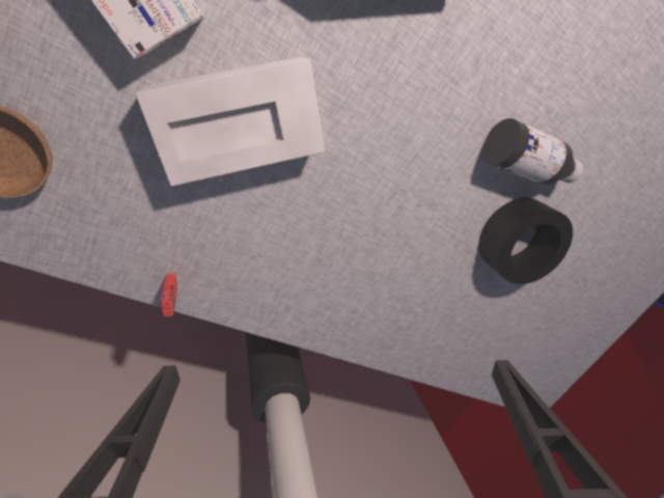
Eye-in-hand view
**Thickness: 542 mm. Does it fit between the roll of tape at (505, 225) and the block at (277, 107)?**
Nope.

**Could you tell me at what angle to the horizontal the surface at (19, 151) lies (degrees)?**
0°.

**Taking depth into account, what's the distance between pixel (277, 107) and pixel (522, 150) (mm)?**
279 mm.

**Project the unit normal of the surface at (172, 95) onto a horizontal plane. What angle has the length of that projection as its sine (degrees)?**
0°.

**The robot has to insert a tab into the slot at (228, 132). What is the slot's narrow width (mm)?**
37 mm.

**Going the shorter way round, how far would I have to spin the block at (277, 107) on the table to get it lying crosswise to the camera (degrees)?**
9°.

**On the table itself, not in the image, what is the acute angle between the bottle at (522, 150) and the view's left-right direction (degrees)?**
21°.

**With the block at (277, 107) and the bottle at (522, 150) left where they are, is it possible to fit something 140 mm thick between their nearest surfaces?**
Yep.

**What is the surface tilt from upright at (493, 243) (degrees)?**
0°.

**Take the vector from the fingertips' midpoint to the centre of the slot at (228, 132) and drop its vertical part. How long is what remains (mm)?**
31 mm.

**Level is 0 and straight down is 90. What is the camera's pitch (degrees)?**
58°.

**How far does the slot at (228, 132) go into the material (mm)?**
11 mm.

